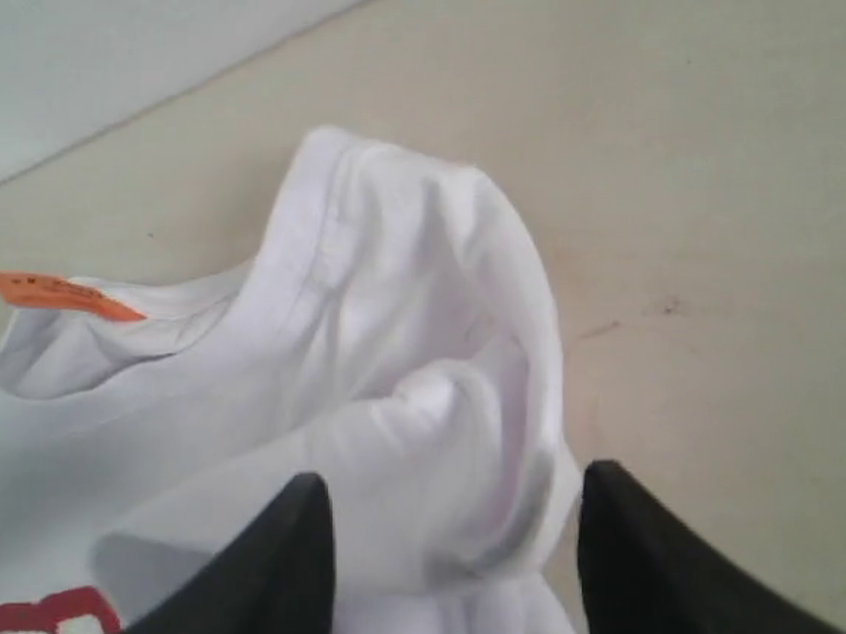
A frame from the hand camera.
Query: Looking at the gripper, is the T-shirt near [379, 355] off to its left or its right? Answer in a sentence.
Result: To center on the T-shirt near [379, 355], the arm must translate left.
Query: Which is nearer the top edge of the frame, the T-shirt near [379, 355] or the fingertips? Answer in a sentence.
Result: The T-shirt near [379, 355] is closer to the top edge than the fingertips.
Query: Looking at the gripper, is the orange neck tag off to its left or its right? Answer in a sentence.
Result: To center on the orange neck tag, the arm must translate left.
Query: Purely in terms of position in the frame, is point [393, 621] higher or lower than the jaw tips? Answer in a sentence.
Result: Point [393, 621] is lower in the frame.
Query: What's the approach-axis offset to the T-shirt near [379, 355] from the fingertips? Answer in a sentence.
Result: The along-axis distance from the fingertips to the T-shirt near [379, 355] works out to 8.6 cm.
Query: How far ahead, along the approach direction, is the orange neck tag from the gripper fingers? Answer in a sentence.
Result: Moving straight along its axis, the tool tip reaches the level of the orange neck tag after 10.0 cm.
